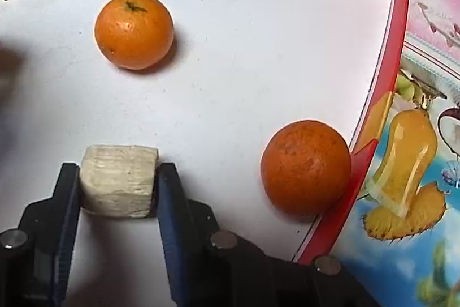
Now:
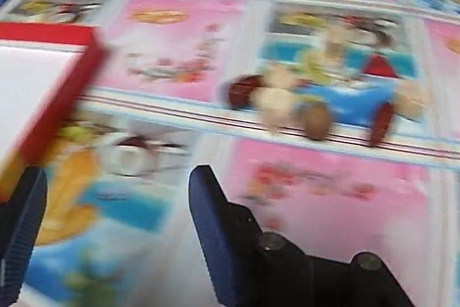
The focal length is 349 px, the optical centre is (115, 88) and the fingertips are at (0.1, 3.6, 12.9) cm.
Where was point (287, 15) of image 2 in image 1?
out of view
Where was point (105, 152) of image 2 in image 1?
[441, 120]
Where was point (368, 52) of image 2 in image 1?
out of view
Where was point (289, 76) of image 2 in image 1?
out of view
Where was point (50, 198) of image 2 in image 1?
[395, 170]
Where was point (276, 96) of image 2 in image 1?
out of view
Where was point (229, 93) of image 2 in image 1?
out of view
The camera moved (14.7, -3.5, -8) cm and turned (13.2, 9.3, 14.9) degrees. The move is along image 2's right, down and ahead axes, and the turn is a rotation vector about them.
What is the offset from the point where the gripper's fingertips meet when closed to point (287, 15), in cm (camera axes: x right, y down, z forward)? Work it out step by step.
Match in image 1: out of view, so can't triangulate
Depth ≈ 26.2 cm
Right of the camera ≈ 14.4 cm
Down from the camera ≈ -6.1 cm
Offset = (right, down, depth) − fingertips = (14.4, -6.1, 26.2) − (0.1, 3.6, 12.9) = (14.3, -9.7, 13.3) cm
Is that point where the fingertips would close? no
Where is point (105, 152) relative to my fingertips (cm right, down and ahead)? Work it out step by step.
Match in image 1: (441, 120)
Lens distortion: too large to triangulate
Depth ≈ 21.7 cm
Right of the camera = (x − centre x) × depth ÷ focal length = (105 − 115) × 21.7 ÷ 349 = -0.6 cm
Down from the camera = (y − centre y) × depth ÷ focal length = (152 − 88) × 21.7 ÷ 349 = 4.0 cm
Offset = (right, down, depth) − fingertips = (-0.6, 4.0, 21.7) − (0.1, 3.6, 12.9) = (-0.7, 0.4, 8.8) cm
Is that point where the fingertips would close? no
